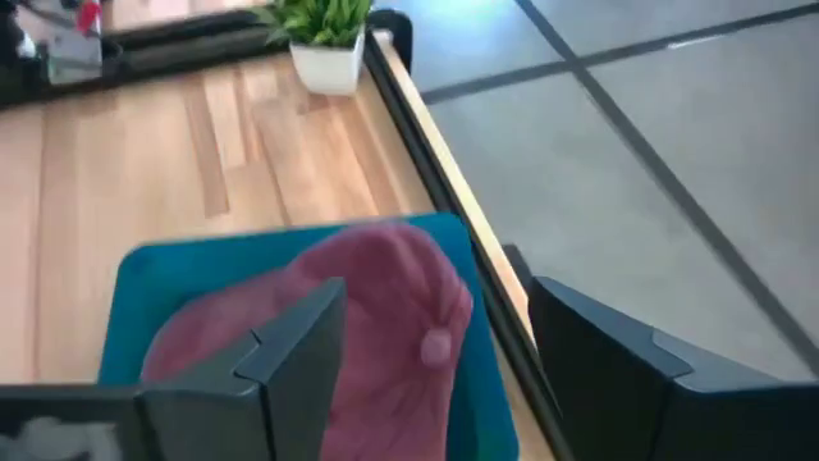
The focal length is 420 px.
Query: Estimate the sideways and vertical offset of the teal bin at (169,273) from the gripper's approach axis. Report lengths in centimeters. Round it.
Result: left 20, down 9
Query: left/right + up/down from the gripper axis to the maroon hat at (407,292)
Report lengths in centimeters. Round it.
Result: left 1, down 6
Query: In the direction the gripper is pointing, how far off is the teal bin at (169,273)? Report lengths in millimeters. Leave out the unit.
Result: 200
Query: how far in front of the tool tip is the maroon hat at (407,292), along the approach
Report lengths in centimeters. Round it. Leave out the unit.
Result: 11
